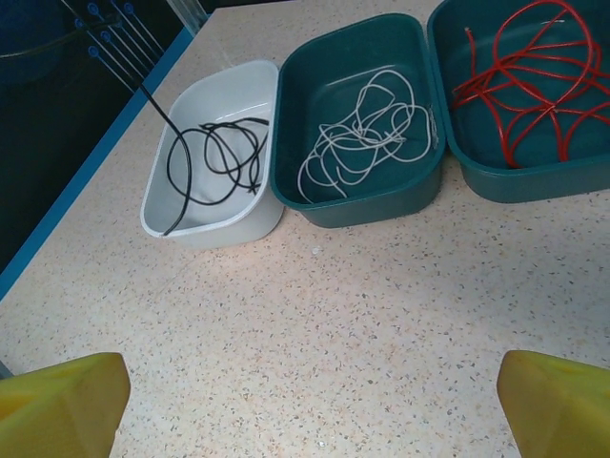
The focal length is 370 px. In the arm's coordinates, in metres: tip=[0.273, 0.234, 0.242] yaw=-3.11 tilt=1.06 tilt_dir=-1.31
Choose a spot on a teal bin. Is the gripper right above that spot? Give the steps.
Teal bin: pixel (325, 73)
Spot straight below the gripper: (426, 433)
Offset right in the image ≈ -0.053 m
Offset up in the image ≈ 0.403 m
Image right, in the arm's axes = (cos(yaw), sin(yaw)) = (cos(-3.11), sin(-3.11)) = (-1.000, -0.032)
Image up, in the arm's axes = (-sin(yaw), cos(yaw)) = (0.032, -1.000)
Move = offset right × image right + offset up × image up = -0.053 × (-1.000, -0.032) + 0.403 × (0.032, -1.000) = (0.066, -0.401) m
Target = tip + move = (0.273, 0.234) + (0.066, -0.401) = (0.339, -0.167) m
Distance to move = √(0.066² + (-0.401)²) = 0.406 m
Lined up (within 0.02 m)? 0.406 ≥ 0.02, so no
